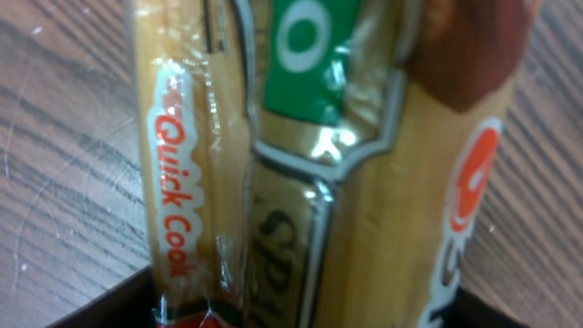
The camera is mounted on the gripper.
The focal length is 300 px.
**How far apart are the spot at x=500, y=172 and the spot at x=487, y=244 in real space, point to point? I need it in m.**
0.024

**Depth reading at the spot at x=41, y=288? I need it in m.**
0.111

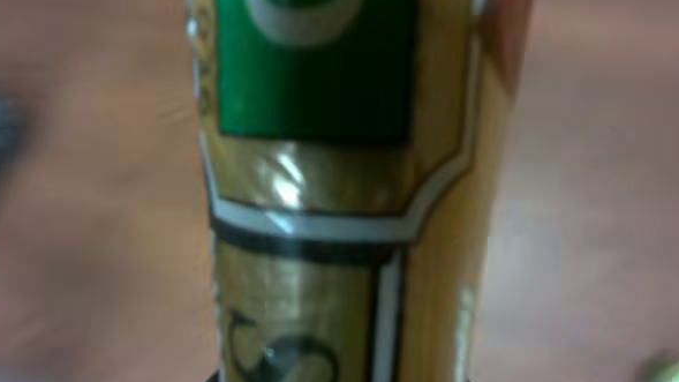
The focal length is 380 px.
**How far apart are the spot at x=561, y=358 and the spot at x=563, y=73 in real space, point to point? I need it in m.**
0.260

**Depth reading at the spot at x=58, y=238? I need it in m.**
0.466

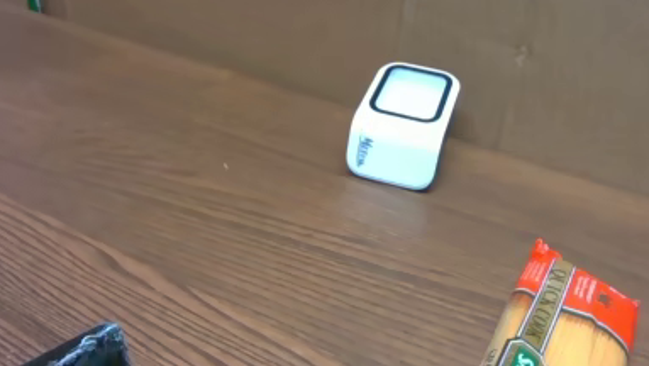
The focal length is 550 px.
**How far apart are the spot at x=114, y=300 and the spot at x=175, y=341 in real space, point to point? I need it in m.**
0.056

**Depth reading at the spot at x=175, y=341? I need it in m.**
0.348

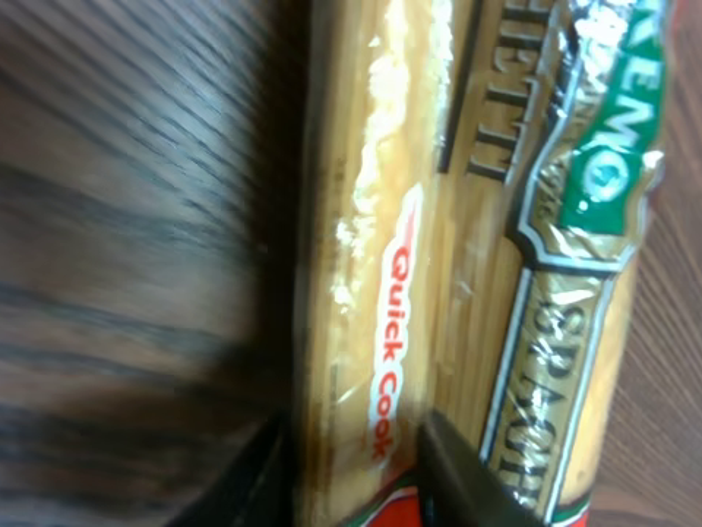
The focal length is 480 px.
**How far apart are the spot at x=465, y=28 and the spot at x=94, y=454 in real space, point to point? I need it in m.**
0.103

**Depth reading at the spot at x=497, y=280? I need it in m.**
0.082

